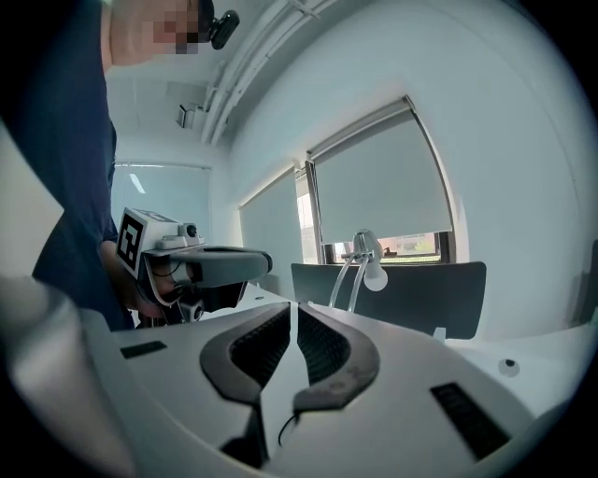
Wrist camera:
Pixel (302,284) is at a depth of 0.8 meters.
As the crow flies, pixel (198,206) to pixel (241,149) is 1.0 meters.
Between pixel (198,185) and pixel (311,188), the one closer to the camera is pixel (311,188).
